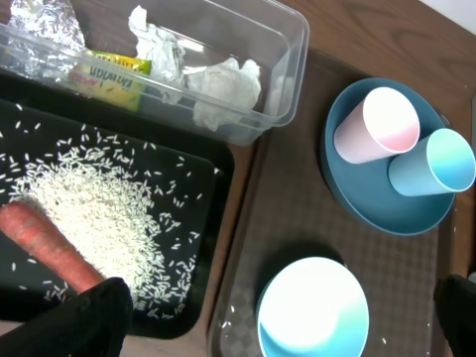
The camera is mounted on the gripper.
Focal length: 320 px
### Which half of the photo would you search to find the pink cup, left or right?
Right

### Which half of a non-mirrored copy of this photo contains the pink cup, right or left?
Right

